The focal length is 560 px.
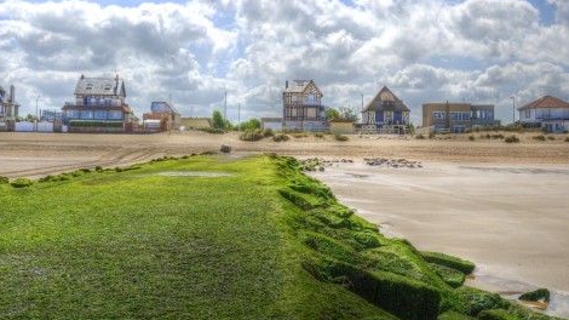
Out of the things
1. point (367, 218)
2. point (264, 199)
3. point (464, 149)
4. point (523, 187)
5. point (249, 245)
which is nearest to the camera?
point (249, 245)

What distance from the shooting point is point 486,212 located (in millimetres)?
11710

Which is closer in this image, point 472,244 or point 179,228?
point 179,228

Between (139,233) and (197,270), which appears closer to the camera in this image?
(197,270)

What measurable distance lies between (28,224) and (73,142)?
42577 millimetres

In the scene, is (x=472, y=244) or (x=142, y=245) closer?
(x=142, y=245)

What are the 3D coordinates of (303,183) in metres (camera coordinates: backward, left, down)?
(-12.13, -0.41, 0.51)

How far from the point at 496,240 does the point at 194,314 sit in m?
6.95

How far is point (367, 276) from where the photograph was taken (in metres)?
4.43

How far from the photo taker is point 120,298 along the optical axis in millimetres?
3230

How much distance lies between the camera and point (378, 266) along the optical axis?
201 inches

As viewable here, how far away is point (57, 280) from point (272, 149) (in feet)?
127

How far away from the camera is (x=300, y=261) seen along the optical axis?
4043 millimetres

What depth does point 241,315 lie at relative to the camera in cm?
298

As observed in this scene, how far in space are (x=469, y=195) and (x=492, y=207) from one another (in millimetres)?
2393

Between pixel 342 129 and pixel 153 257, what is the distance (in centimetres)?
6740

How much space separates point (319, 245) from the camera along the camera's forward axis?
5005 mm

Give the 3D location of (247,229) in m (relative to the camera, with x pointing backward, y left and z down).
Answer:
(-5.12, 0.33, 0.64)

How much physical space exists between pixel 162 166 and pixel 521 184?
1158 centimetres

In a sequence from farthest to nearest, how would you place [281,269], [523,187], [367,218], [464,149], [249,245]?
[464,149] > [523,187] > [367,218] > [249,245] > [281,269]

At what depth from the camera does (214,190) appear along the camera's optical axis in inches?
335

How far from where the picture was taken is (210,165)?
16886 mm

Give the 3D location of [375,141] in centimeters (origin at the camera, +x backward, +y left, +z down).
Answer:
(-4803, -793, -162)
